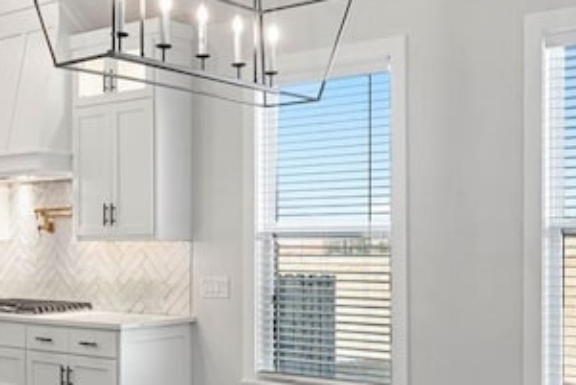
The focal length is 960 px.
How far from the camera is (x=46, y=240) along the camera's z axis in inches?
253

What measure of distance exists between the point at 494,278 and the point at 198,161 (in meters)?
1.91

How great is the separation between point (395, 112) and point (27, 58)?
7.67 feet

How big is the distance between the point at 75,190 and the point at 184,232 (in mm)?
743

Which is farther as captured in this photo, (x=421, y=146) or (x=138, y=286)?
(x=138, y=286)

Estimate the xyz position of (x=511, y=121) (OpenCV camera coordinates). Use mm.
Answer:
(1020, -318, 4565)

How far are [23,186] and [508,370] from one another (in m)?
3.63

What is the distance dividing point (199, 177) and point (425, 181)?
1.43 m

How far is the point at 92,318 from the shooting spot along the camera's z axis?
544 cm

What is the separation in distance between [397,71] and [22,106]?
2327 mm

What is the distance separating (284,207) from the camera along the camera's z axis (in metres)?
5.35

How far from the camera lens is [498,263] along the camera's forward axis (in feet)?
15.0

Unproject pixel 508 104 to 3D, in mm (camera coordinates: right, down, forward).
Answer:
(1004, -397, 4579)

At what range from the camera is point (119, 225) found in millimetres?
5539

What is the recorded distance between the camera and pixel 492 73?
463 centimetres

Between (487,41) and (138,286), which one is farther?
(138,286)

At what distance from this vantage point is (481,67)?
4672 millimetres

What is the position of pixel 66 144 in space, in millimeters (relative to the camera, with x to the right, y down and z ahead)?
(-1341, -291, 5770)

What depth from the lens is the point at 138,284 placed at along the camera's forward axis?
5.89m

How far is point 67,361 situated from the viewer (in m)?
5.31
